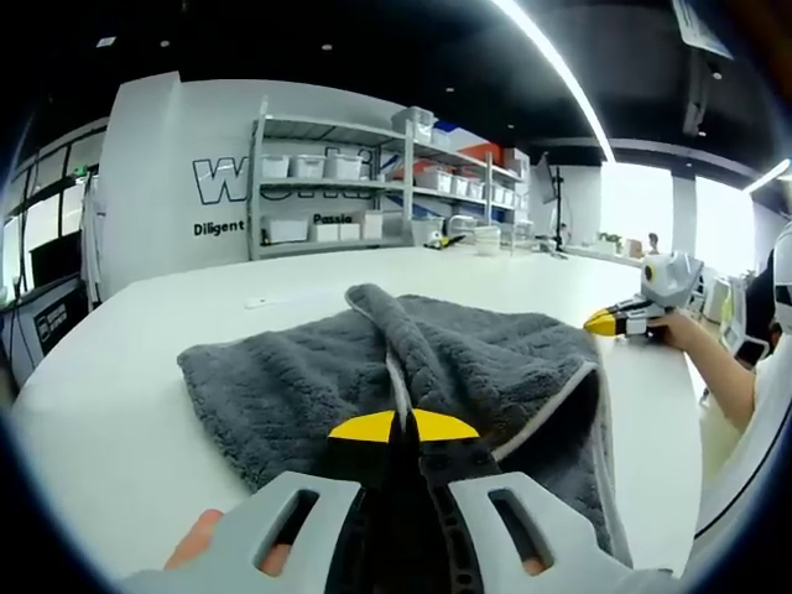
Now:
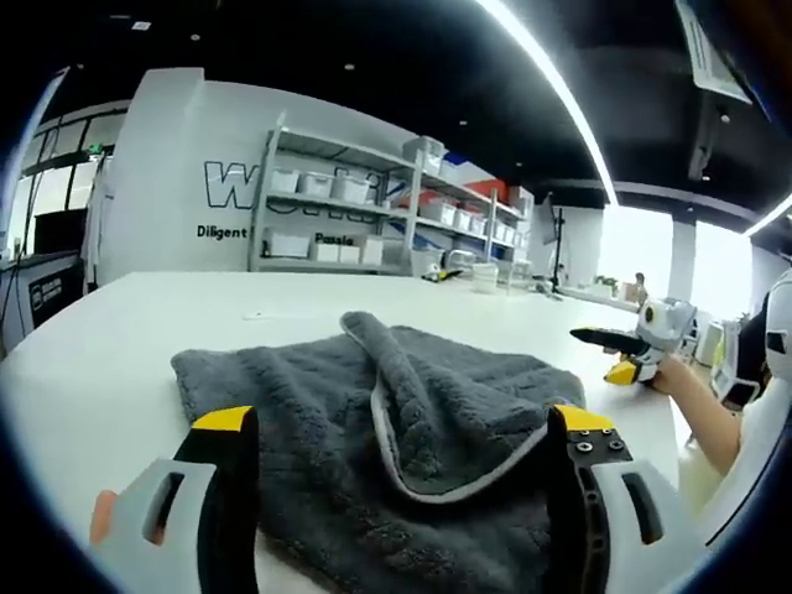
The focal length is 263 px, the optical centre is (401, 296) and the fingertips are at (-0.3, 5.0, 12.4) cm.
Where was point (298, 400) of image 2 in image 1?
[307, 381]
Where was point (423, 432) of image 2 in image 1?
[436, 402]
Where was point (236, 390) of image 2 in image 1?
[246, 380]
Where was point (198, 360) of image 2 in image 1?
[203, 355]
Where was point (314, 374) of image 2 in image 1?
[323, 353]
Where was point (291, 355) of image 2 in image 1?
[298, 337]
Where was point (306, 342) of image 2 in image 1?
[312, 321]
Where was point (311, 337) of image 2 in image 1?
[316, 316]
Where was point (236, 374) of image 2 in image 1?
[245, 363]
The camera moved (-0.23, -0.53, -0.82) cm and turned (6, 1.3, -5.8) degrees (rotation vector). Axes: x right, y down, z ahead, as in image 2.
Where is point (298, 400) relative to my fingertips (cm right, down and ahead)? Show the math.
In image 1: (307, 381)
Lens distortion: too large to triangulate
Estimated depth ≈ 18.2 cm
Right of the camera ≈ -8.0 cm
Down from the camera ≈ 8.1 cm
Offset = (right, down, depth) - fingertips = (-8.0, 8.1, 18.2) - (-0.3, 5.0, 12.4) = (-7.7, 3.1, 5.8) cm
Between the fingers? no
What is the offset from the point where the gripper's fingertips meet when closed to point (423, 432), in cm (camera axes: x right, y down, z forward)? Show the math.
In image 1: (436, 402)
Lens distortion: small
With the camera's turn undone = (436, 402) rotated by (-6, -1.3, 5.8) degrees = (419, 438)
Shift in y = 438 - 432 = 6 px, too small to triangulate
Estimated depth ≈ 14.3 cm
Right of the camera ≈ 1.3 cm
Down from the camera ≈ 8.2 cm
Offset = (right, down, depth) - fingertips = (1.3, 8.2, 14.3) - (-0.3, 5.0, 12.4) = (1.6, 3.2, 1.9) cm
Between the fingers? no
